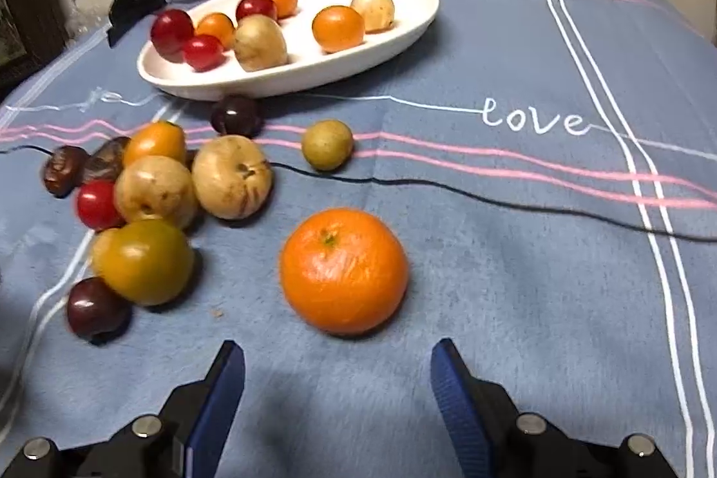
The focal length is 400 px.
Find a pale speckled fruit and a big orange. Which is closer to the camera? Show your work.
Pale speckled fruit: pixel (328, 142), depth ≈ 19.5 cm
Big orange: pixel (343, 261), depth ≈ 13.0 cm
Compare the depths: 13.0 < 19.5
Answer: big orange
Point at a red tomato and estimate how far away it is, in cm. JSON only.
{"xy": [203, 52], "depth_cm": 28.0}
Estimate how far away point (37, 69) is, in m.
1.14
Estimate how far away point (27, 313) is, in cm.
17.6
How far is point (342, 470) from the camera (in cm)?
11.8
